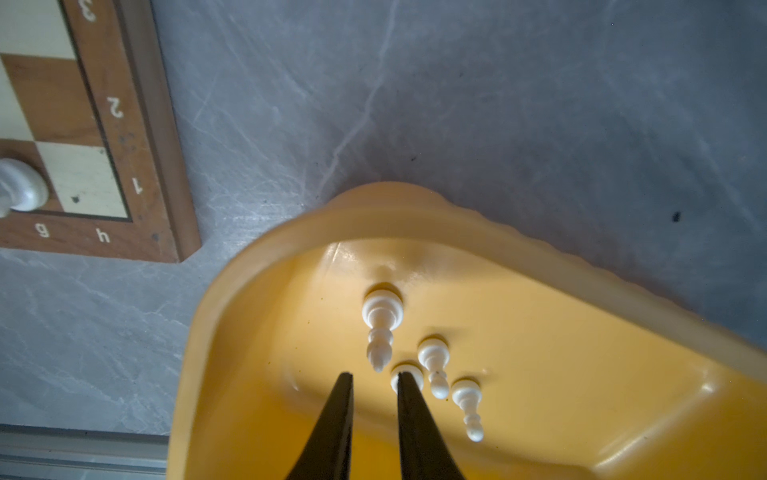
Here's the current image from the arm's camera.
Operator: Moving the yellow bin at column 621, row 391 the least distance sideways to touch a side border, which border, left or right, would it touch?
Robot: Right.
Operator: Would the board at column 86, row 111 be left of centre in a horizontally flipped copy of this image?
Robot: No.
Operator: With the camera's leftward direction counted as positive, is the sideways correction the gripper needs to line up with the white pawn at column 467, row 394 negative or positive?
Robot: Negative.
